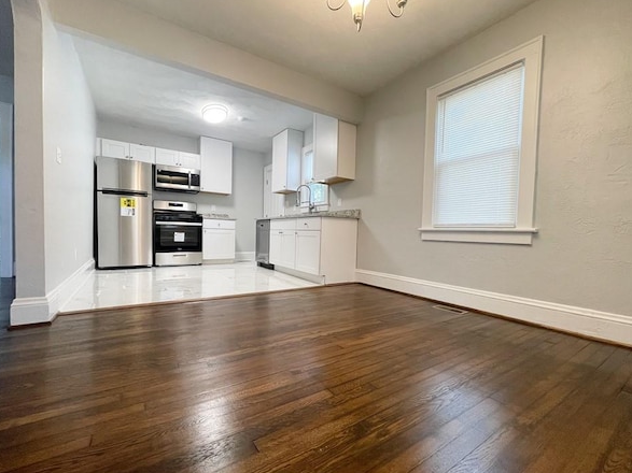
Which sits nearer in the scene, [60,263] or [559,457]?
[559,457]

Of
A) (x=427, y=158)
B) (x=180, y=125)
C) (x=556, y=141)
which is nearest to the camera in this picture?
(x=556, y=141)

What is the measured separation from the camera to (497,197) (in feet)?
7.84

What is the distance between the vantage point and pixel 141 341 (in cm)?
162

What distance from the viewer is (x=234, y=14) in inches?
94.3

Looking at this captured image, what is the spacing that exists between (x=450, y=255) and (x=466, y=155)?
3.18 feet

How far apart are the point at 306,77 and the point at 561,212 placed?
2.83 m

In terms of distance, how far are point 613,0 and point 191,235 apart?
18.4 ft

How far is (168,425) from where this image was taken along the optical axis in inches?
36.4

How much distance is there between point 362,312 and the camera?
236 centimetres

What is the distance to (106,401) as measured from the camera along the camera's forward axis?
1051 mm

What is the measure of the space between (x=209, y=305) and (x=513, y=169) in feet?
9.25

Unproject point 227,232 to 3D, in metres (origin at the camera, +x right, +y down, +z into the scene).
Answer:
(-1.78, -0.07, 5.66)

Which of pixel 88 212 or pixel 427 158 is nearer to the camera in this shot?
pixel 427 158

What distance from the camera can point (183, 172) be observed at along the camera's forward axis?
5.25 m

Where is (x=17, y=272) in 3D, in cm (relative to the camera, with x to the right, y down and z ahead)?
(-190, 23, 179)

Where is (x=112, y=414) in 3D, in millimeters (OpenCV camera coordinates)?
(-719, 631, 977)

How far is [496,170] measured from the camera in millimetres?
2408

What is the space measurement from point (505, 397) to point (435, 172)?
226 cm

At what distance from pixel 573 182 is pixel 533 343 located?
1175mm

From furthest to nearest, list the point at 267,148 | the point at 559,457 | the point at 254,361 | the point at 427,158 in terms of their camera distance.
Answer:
the point at 267,148 → the point at 427,158 → the point at 254,361 → the point at 559,457

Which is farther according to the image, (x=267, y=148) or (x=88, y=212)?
(x=267, y=148)

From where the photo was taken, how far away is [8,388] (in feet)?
3.66
